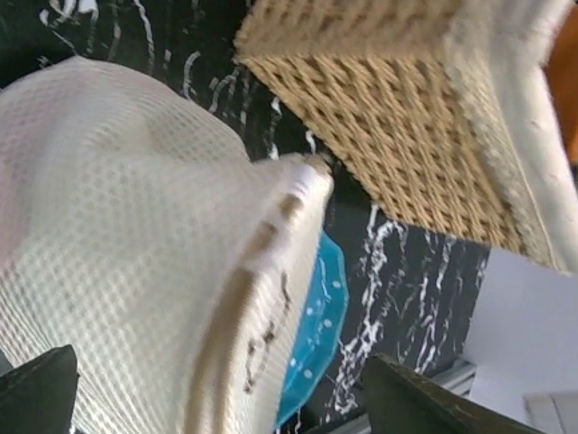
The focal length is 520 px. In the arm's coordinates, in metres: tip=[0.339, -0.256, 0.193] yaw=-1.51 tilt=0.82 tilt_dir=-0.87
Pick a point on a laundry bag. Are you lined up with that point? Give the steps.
Laundry bag: pixel (110, 225)
Going straight down, the gripper lands at: (130, 304)
Gap right in the image ≈ 0.004 m
Gap up in the image ≈ 0.024 m
Image right, in the arm's axes = (cos(yaw), sin(yaw)) = (cos(-1.51), sin(-1.51)) = (0.061, -0.998)
Image up, in the arm's axes = (-sin(yaw), cos(yaw)) = (0.998, 0.061)
Move = gap right × image right + gap up × image up = 0.004 × (0.061, -0.998) + 0.024 × (0.998, 0.061) = (0.024, -0.003) m
Goal = tip + move = (0.339, -0.256) + (0.024, -0.003) = (0.363, -0.259) m
Length of the move = √(0.024² + (-0.003)²) = 0.024 m
Lined up (within 0.02 m)? 0.024 ≥ 0.02, so no
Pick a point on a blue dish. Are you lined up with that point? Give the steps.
Blue dish: pixel (317, 341)
Going straight down, the gripper lands at: (130, 304)
Gap right in the image ≈ 0.247 m
Gap up in the image ≈ -0.148 m
Image right, in the arm's axes = (cos(yaw), sin(yaw)) = (cos(-1.51), sin(-1.51)) = (0.061, -0.998)
Image up, in the arm's axes = (-sin(yaw), cos(yaw)) = (0.998, 0.061)
Move = gap right × image right + gap up × image up = 0.247 × (0.061, -0.998) + (-0.148) × (0.998, 0.061) = (-0.133, -0.256) m
Goal = tip + move = (0.339, -0.256) + (-0.133, -0.256) = (0.206, -0.512) m
Length of the move = √((-0.133)² + (-0.256)²) = 0.288 m
Lined up (within 0.02 m)? 0.288 ≥ 0.02, so no
